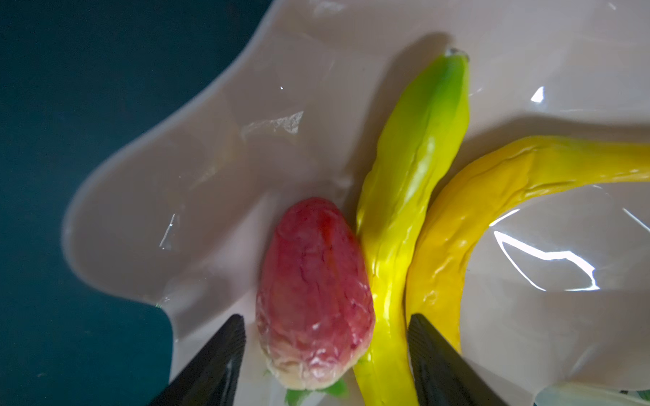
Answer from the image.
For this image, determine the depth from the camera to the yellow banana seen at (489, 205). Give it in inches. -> About 4.2 inches.
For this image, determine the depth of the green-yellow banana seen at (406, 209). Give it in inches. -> About 3.7 inches.
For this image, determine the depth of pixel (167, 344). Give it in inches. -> About 6.4 inches.
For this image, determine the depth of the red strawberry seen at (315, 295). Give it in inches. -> About 3.5 inches.
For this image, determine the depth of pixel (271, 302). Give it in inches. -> About 3.6 inches.
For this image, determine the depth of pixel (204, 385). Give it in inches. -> About 2.6 inches.
